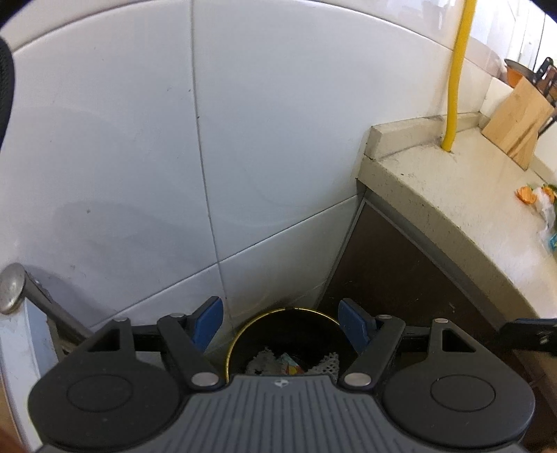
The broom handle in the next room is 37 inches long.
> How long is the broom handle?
37 inches
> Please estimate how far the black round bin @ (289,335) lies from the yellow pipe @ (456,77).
About 580 millimetres
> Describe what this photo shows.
A dark gripper at the bottom of the view reaches towards a round, dark container with a yellowish rim and some grey items inside. Behind it is a wall of large white tiles, and a pale speckled counter runs along the right side. A yellow pipe comes down to the counter, and a wooden block stands near the top right corner.
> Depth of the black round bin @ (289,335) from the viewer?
About 526 millimetres
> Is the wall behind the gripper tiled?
Yes, it is.
